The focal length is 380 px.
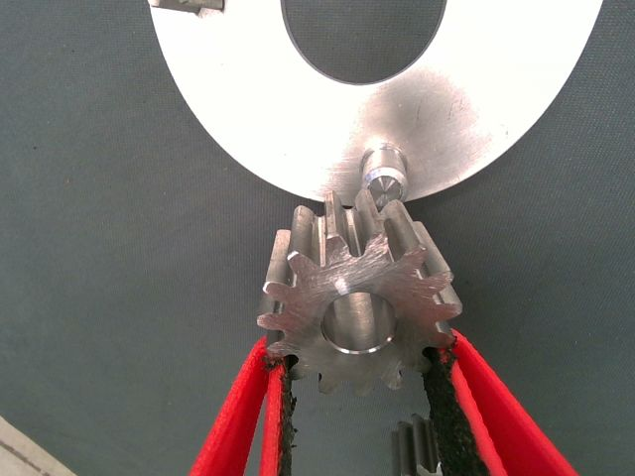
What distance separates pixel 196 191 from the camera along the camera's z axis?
0.514ft

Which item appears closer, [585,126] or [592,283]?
[585,126]

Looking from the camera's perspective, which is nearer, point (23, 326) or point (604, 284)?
point (604, 284)

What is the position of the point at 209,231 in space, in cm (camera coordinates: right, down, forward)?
(-4.9, 0.0, 16.5)

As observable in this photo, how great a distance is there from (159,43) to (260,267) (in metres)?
0.10

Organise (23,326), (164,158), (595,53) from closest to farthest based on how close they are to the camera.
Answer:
(595,53), (164,158), (23,326)

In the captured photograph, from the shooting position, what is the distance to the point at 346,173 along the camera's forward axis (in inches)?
5.44

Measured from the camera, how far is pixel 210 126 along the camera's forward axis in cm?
13.6

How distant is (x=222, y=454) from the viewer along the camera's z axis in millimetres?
61

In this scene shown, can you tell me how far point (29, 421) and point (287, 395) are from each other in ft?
0.89

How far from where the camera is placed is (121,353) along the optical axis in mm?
207

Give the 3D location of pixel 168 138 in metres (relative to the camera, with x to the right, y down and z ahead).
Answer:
(-0.060, -0.037, 0.147)

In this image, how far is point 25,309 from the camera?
0.663 ft

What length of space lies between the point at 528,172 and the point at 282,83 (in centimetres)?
9.3

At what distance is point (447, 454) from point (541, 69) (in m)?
0.11

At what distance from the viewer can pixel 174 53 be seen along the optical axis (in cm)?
12.5

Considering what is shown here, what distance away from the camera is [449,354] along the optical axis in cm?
7.8

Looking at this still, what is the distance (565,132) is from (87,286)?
0.712ft

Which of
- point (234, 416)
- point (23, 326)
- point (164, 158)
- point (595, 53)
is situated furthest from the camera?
point (23, 326)

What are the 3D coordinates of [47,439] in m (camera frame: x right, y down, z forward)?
(-0.188, 0.141, 0.256)

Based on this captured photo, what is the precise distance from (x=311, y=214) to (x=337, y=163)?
5.5cm

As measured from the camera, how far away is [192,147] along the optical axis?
14.7 centimetres
